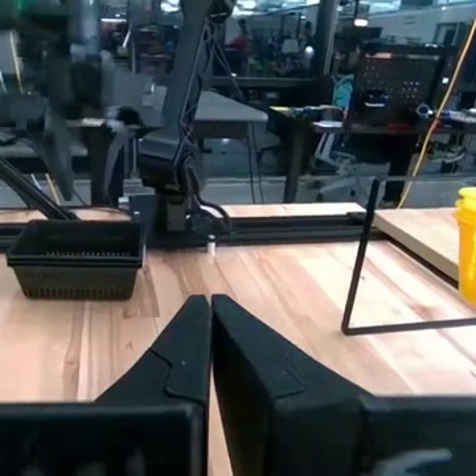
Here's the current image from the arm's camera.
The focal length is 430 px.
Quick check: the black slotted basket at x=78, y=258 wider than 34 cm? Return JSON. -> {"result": false}
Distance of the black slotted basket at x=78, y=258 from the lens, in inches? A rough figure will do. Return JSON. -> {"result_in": 19}
